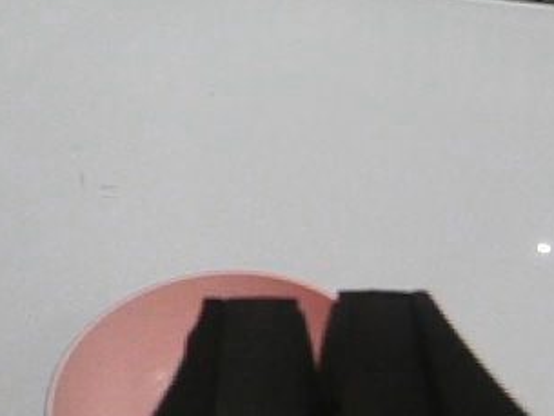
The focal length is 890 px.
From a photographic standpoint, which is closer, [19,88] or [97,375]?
[97,375]

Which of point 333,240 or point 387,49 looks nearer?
point 333,240

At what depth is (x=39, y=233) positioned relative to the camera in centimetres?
53.2

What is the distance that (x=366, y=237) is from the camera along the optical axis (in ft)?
1.745

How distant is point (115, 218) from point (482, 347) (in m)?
0.227

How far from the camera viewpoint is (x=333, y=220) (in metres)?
0.543

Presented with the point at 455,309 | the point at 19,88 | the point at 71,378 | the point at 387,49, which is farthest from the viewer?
the point at 387,49

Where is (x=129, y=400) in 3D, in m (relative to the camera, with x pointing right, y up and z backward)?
(-0.063, -0.081, -0.395)

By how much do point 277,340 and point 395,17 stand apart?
2.366 feet

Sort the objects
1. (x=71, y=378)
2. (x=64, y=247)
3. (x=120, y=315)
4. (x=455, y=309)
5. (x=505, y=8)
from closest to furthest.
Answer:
(x=71, y=378), (x=120, y=315), (x=455, y=309), (x=64, y=247), (x=505, y=8)

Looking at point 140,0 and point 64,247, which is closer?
point 64,247

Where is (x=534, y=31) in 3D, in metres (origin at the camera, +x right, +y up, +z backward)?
(0.225, 0.153, -0.766)

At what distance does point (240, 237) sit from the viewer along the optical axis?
0.531 metres

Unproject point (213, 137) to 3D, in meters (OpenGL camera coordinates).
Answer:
(-0.045, 0.050, -0.624)

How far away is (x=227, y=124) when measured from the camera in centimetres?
63.9

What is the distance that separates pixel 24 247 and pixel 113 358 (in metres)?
0.157

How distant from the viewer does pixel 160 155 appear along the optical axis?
0.604 meters

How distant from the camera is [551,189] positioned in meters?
0.571

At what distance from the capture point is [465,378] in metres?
0.098

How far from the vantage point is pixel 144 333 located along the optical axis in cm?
40.0

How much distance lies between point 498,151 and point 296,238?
0.171 m

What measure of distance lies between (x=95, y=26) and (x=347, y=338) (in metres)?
0.709

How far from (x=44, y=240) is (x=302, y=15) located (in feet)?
1.213
